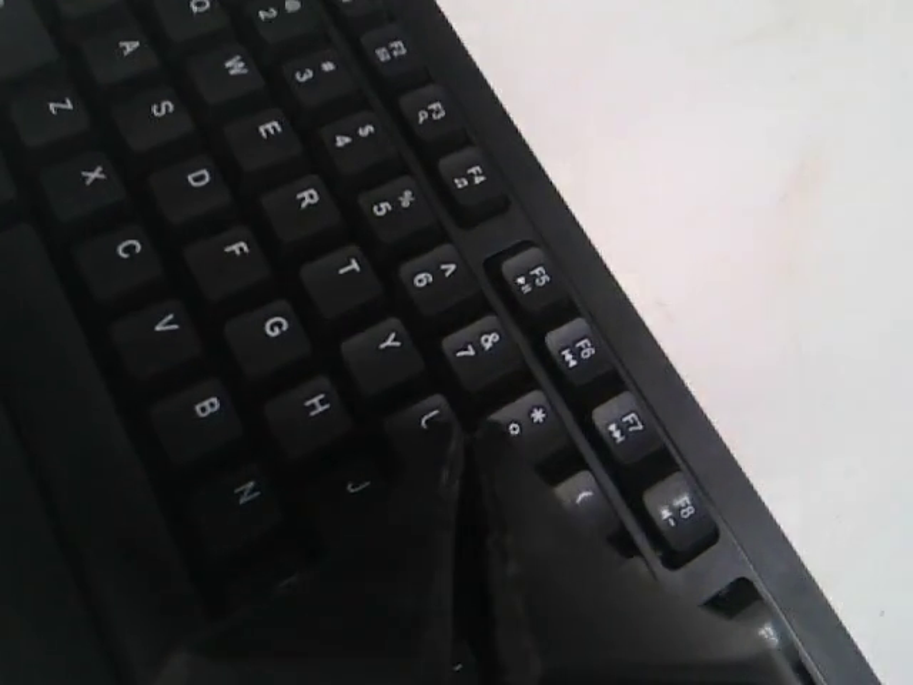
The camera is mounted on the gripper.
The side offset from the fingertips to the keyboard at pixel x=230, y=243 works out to 49 millimeters left.
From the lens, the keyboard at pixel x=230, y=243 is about 151 millimeters away.
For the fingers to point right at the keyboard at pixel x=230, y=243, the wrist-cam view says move up.
